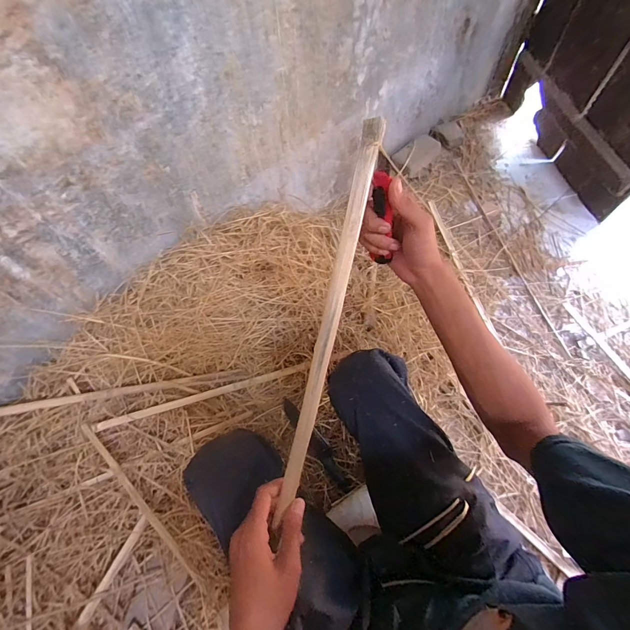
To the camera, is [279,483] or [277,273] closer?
[279,483]

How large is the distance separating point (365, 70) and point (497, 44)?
770 mm

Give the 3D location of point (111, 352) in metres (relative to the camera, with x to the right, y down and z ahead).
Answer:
(-0.548, 0.100, 0.891)

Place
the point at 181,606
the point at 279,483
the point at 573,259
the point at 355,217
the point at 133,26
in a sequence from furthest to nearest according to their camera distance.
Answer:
the point at 573,259
the point at 181,606
the point at 133,26
the point at 279,483
the point at 355,217

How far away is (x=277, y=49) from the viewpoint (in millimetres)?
764

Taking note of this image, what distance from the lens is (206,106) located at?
0.750 m

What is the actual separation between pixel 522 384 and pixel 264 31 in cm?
84.4

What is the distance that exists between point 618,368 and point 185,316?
4.010 ft

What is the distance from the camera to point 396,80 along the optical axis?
1.095 metres

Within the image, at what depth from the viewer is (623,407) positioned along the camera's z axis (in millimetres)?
904

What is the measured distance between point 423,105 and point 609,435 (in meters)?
1.269

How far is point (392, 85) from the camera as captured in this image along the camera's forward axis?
3.627ft

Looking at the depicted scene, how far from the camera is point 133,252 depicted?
876 millimetres

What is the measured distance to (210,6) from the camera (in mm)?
626

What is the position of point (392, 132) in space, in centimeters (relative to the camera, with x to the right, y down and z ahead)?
(30.7, -72.1, 130.9)

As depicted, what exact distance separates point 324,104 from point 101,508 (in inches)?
48.35

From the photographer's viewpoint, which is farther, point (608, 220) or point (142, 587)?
point (608, 220)

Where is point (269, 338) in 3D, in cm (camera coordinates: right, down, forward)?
(-13.2, 6.9, 96.6)

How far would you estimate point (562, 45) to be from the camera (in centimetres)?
118.7

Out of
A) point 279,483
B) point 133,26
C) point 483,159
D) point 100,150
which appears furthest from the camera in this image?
point 483,159

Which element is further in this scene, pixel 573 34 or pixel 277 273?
pixel 573 34

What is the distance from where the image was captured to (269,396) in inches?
35.35

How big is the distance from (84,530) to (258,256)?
81.0 centimetres
